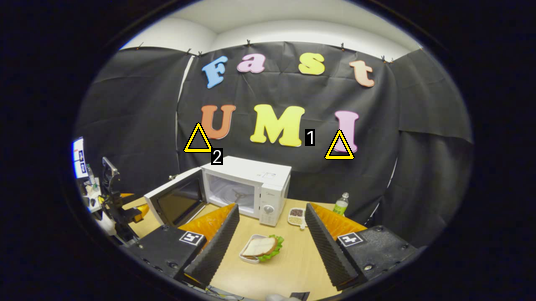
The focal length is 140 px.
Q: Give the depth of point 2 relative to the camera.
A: 1039 millimetres
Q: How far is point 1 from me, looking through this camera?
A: 792 millimetres
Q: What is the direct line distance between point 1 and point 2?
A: 1105 millimetres
